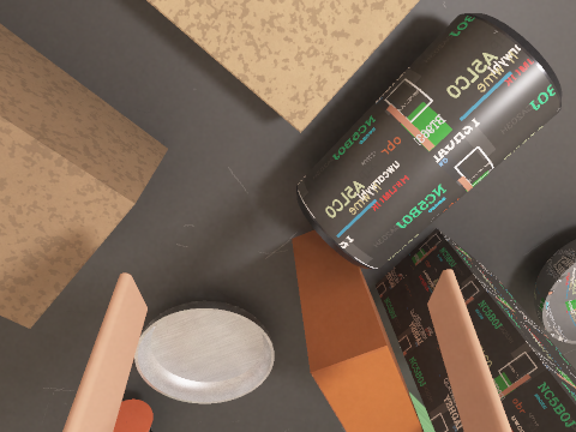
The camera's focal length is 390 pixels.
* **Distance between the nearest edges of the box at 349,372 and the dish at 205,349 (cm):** 5
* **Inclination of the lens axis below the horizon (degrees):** 61
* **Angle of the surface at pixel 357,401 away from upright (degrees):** 90
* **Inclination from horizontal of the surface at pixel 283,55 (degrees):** 0
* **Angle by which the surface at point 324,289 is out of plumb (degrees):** 0
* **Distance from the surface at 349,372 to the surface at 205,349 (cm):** 17
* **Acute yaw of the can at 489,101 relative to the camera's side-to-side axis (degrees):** 49
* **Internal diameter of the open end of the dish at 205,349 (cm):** 10
